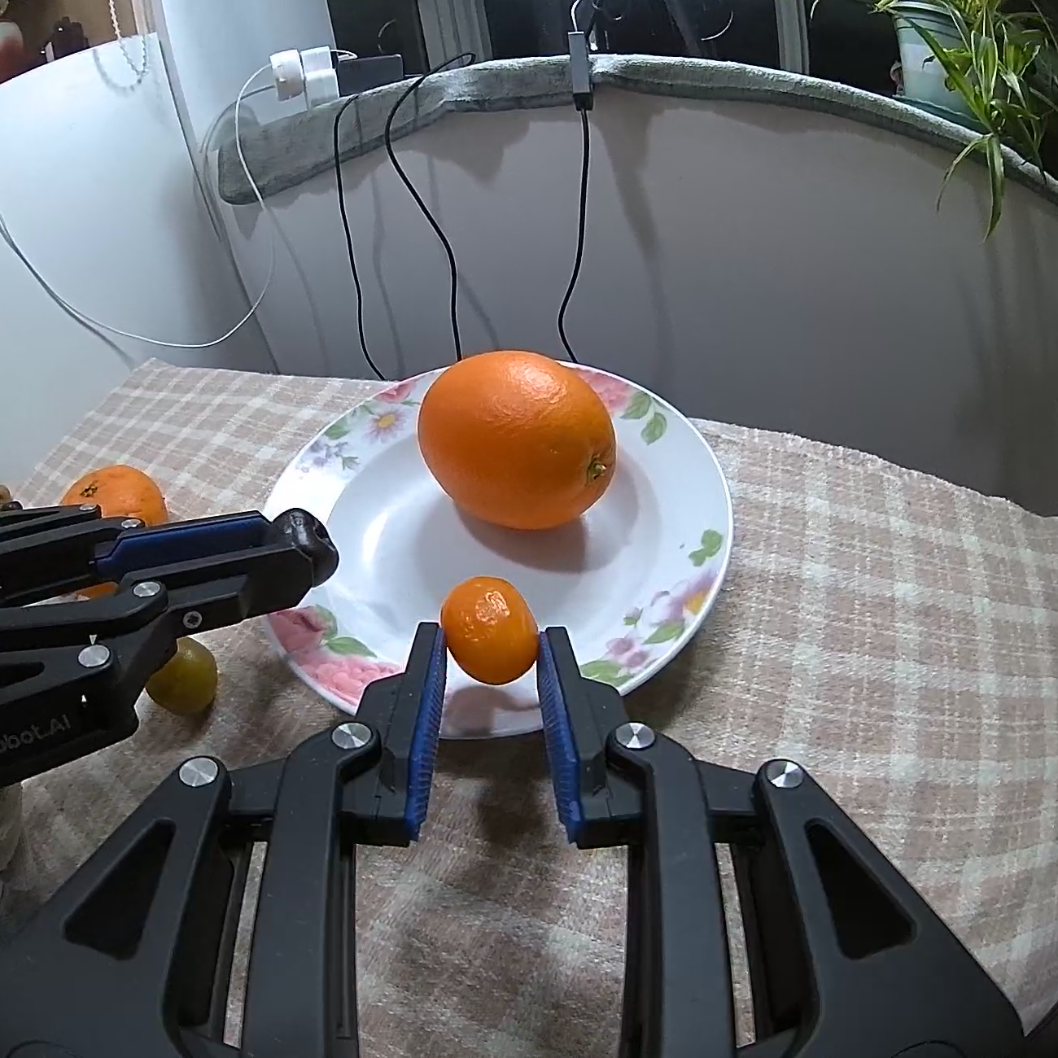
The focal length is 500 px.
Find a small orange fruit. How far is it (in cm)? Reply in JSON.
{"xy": [491, 637], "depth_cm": 11.5}
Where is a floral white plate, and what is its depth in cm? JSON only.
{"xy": [632, 578], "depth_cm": 16.8}
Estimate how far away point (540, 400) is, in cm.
15.6
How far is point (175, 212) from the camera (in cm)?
41.7
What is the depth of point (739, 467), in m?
0.215
